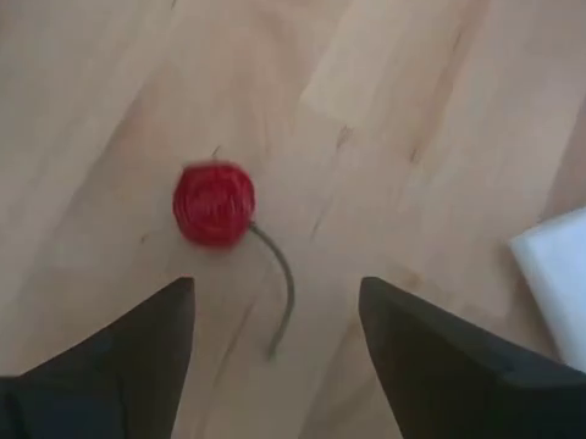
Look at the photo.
Measure the width of the red cherry from the image.
0.024 metres
So how far away from us is the thin stem in this picture?
0.121 metres
